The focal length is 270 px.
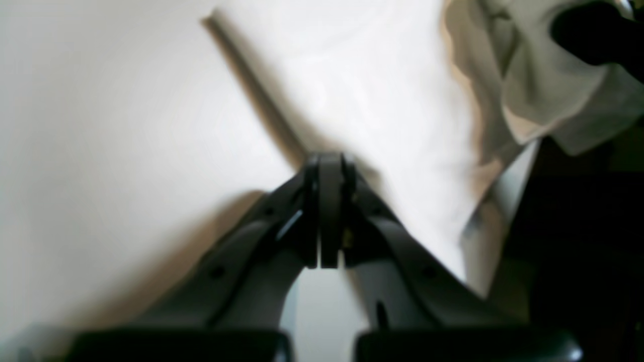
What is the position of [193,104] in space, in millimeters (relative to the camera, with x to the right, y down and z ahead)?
(-58, -34, 118)

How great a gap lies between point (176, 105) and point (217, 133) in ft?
0.062

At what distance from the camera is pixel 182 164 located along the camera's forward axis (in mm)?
113

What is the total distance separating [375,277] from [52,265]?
0.106 meters

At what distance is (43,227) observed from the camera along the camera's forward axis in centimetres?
8.8

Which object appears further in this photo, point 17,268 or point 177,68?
point 177,68

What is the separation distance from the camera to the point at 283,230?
0.264 feet

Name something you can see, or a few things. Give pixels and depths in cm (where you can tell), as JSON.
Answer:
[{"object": "large white cotton T-shirt", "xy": [382, 85]}, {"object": "pale beige table", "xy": [100, 125], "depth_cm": 10.0}]

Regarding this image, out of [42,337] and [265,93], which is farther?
[265,93]

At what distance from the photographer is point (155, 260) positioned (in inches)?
4.13

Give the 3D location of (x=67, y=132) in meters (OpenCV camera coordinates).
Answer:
(-0.091, -0.018, 0.095)

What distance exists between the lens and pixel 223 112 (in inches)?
4.92

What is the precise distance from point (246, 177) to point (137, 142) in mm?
44

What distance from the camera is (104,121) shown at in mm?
101

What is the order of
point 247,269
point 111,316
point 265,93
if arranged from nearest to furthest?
1. point 247,269
2. point 111,316
3. point 265,93

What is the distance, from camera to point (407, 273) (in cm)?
6.3

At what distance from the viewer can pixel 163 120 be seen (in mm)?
111

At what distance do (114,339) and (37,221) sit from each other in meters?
0.083
